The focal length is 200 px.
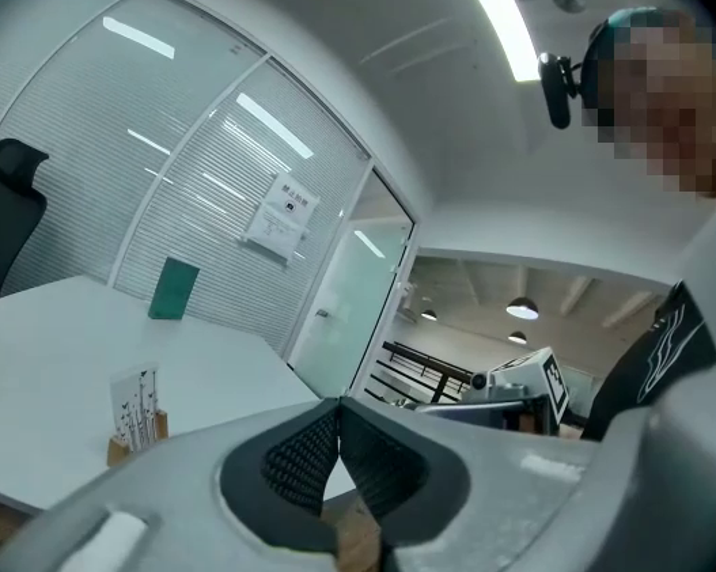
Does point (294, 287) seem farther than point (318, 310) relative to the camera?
No

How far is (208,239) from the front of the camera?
921mm

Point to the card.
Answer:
(137,405)

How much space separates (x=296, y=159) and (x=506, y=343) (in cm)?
602.3

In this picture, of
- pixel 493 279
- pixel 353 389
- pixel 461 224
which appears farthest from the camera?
pixel 493 279

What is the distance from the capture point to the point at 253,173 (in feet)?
3.39

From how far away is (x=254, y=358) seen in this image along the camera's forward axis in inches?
30.59

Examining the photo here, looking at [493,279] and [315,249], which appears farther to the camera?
[493,279]

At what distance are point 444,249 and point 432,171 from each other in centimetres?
110.6

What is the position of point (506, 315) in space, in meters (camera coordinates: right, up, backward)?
(4.078, -0.773, -4.988)

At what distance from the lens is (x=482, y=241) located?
192.6 cm

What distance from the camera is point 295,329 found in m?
1.38

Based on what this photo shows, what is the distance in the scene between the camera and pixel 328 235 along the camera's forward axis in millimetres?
1478

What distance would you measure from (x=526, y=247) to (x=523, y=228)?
0.24m

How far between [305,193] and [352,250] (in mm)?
943

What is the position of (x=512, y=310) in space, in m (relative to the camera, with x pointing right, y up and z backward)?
(2.556, -0.372, -2.959)

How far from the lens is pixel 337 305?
2.23 m

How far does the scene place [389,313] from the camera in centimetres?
214.0
